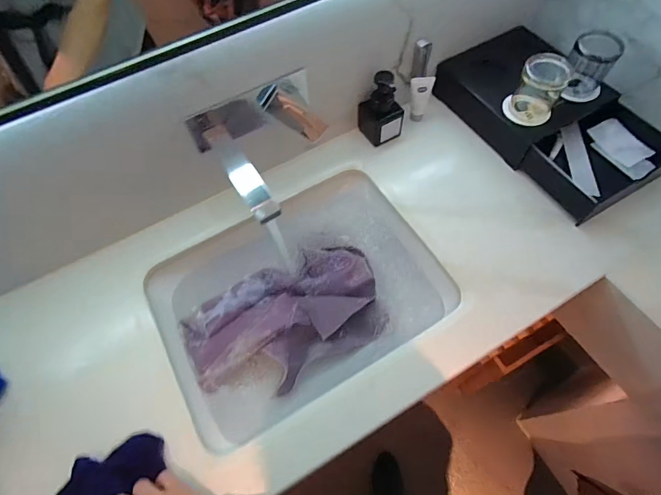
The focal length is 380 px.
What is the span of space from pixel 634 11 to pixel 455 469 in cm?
125.2

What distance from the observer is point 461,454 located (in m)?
1.215

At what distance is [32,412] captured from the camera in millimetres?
799

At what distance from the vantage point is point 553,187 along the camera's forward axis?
0.688 m

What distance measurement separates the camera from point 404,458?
1.211 meters

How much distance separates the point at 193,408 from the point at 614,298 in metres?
0.716

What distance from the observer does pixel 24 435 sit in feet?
2.593

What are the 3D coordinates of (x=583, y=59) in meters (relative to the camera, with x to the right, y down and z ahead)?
(0.452, -0.337, 0.681)

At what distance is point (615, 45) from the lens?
2.165ft

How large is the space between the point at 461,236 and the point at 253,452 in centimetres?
51.3

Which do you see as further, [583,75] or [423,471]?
[423,471]

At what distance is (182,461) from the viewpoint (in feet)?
1.727

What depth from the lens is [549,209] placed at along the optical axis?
0.691m

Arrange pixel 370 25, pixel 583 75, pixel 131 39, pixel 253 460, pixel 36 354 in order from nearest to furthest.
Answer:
pixel 253 460
pixel 370 25
pixel 583 75
pixel 36 354
pixel 131 39

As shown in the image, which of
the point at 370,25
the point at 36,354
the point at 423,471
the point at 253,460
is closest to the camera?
the point at 253,460

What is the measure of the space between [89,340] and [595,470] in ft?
4.166

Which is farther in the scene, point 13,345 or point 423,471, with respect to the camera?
point 423,471

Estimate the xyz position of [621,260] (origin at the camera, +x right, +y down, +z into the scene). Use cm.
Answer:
(54.8, 2.4, 71.6)

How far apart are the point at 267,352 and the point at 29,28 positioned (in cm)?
94.3

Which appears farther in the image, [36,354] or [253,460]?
[36,354]

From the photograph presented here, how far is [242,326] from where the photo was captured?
0.673m

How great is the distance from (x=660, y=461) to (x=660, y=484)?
0.070m

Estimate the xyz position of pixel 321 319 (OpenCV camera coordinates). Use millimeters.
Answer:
(-17, 130, 680)
